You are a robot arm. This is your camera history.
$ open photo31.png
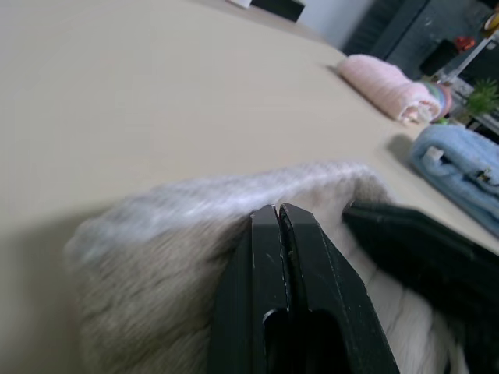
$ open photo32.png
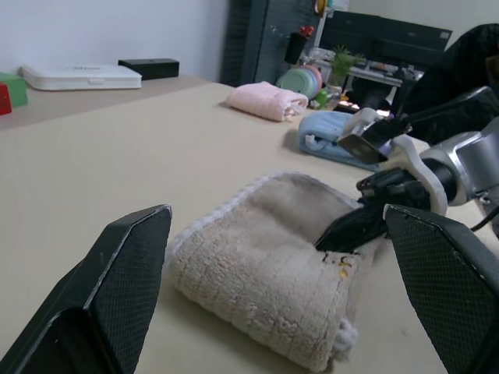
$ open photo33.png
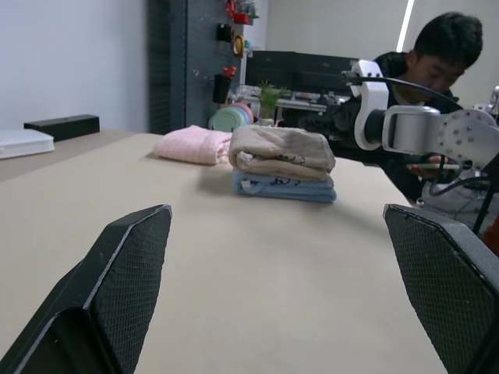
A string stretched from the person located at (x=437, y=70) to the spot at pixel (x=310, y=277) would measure 83 centimetres.
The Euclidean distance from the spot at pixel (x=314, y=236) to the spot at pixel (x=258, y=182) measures 13 centimetres.
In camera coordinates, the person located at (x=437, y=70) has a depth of 83 centimetres.
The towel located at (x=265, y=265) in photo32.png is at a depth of 19 centimetres.
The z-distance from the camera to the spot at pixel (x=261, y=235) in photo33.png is 34 centimetres.
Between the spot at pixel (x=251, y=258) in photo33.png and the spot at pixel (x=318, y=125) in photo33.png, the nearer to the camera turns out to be the spot at pixel (x=251, y=258) in photo33.png.
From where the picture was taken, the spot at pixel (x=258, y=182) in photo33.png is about 46 centimetres away.
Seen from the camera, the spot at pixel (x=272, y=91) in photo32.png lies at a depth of 65 centimetres.
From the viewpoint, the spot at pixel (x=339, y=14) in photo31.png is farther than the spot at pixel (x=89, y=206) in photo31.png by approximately 81 centimetres.
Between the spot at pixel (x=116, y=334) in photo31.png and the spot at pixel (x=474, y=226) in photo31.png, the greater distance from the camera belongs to the spot at pixel (x=474, y=226) in photo31.png.
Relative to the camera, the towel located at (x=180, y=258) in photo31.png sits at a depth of 7 centimetres.
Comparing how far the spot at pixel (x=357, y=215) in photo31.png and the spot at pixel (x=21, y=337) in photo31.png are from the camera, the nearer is the spot at pixel (x=21, y=337) in photo31.png.
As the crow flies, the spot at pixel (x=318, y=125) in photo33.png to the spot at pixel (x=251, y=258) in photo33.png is 28 centimetres.
